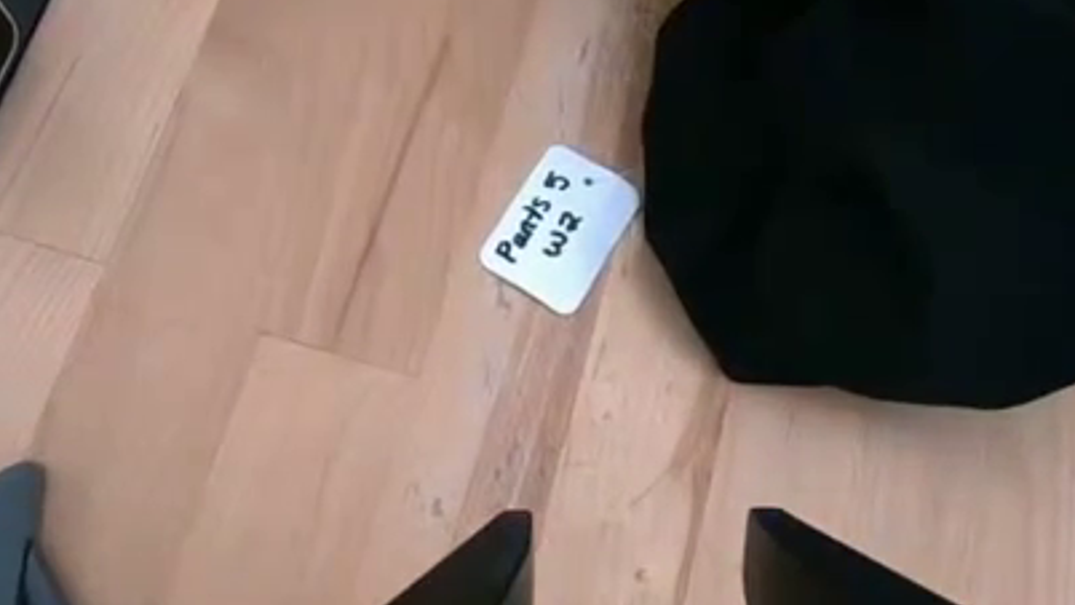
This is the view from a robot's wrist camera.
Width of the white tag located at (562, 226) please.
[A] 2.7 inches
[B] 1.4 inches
[B]
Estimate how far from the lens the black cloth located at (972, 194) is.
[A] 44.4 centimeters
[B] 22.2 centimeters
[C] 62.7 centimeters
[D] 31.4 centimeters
[B]
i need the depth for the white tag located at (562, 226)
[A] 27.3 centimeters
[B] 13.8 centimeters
[A]
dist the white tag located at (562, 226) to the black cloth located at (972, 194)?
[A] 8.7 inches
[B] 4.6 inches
[B]
